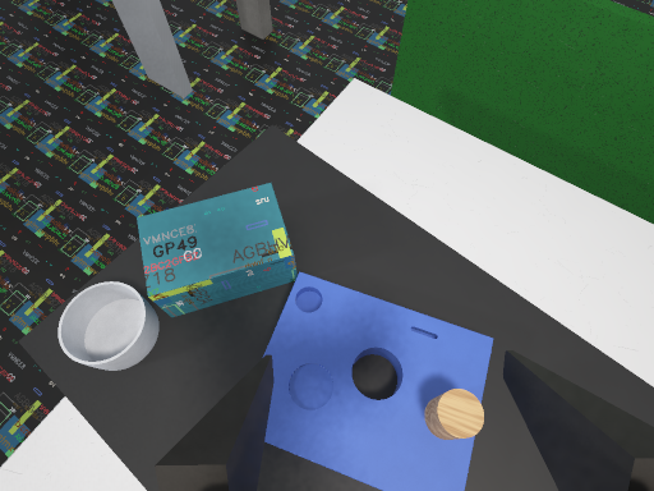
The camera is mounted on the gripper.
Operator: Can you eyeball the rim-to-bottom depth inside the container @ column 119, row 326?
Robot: approximately 4.0 cm
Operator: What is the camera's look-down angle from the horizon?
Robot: approximately 64°
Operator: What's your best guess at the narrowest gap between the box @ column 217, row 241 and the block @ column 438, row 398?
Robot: approximately 0.4 cm
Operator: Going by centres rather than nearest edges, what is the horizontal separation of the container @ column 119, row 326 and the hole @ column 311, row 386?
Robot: approximately 20.5 cm
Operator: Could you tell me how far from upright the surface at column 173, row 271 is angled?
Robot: approximately 90°
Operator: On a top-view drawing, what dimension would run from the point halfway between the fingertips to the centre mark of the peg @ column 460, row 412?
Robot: approximately 7.8 cm
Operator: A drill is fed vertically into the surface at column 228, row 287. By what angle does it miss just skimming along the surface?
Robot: approximately 0°
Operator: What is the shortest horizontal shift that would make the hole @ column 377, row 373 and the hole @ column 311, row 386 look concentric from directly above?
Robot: approximately 6.2 cm
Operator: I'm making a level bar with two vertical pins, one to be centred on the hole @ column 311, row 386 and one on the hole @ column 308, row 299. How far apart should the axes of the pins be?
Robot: approximately 8.2 cm
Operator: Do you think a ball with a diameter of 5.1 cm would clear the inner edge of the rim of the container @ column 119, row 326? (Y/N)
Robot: Y
